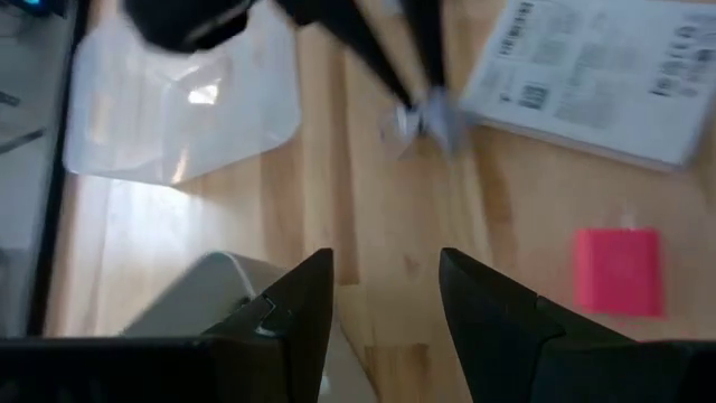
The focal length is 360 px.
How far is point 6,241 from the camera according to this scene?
499 mm

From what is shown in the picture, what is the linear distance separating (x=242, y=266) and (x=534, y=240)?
0.540ft

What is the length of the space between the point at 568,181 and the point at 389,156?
0.114 m

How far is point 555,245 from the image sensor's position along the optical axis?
0.202 m

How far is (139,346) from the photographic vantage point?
0.111 feet

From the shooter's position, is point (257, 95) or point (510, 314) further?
point (257, 95)

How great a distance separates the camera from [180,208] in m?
0.348

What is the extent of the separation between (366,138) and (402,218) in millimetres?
68

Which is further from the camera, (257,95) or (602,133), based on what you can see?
(257,95)

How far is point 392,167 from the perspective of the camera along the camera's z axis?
0.842 feet

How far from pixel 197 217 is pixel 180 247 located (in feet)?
0.110

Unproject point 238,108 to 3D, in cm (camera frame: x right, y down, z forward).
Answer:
(-11.4, -9.0, 33.9)

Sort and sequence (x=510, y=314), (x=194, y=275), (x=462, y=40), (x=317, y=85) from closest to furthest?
1. (x=510, y=314)
2. (x=194, y=275)
3. (x=462, y=40)
4. (x=317, y=85)

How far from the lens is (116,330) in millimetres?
357

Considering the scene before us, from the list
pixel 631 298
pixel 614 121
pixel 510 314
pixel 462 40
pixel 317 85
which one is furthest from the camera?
pixel 317 85

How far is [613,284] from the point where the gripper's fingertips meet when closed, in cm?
11.5

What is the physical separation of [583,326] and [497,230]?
16.1 centimetres

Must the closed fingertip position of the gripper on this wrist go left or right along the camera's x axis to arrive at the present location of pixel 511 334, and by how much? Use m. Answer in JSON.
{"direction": "right", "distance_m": 0.017}

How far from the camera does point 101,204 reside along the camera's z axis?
0.412m

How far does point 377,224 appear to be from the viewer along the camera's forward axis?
0.253 meters

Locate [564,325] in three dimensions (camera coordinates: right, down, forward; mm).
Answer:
(35, 21, 62)

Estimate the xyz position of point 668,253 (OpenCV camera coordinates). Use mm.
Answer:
(154, 24, 179)

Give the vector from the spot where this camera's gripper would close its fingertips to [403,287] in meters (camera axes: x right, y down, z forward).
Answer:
(0.018, 0.035, 0.127)

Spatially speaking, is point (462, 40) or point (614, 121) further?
point (462, 40)

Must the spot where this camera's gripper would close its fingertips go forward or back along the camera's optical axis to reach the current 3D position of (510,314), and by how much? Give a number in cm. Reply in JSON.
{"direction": "back", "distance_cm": 4.3}

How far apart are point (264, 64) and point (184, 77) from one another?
0.372 feet

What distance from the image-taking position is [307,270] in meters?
0.088
